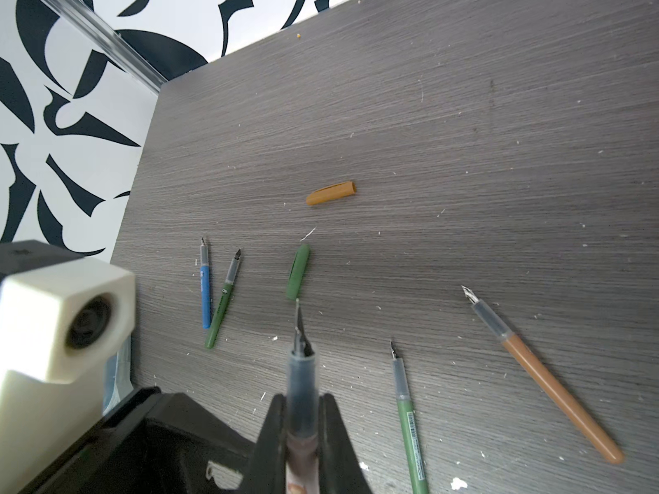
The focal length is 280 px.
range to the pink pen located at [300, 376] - 8.3 cm
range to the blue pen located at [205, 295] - 35.4 cm
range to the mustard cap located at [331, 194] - 31.6 cm
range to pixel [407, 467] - 22.8 cm
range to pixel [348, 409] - 25.6 cm
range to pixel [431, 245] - 26.7 cm
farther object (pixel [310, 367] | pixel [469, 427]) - pixel [469, 427]
